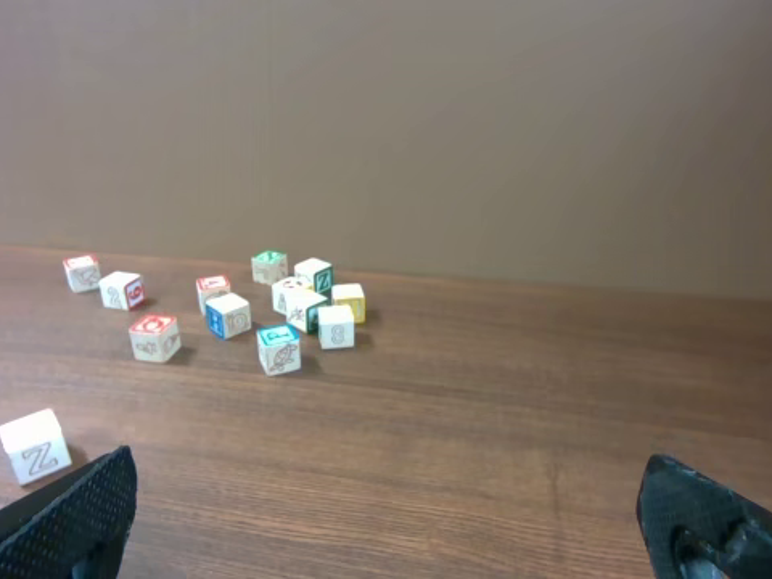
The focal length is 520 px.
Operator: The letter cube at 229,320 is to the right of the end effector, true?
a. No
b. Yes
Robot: a
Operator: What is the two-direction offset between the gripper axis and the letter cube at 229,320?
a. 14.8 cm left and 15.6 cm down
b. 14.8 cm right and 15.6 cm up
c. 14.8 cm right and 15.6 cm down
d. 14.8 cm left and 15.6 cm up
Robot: a
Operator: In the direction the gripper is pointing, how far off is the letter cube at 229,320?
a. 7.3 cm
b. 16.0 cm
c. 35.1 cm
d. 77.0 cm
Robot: c
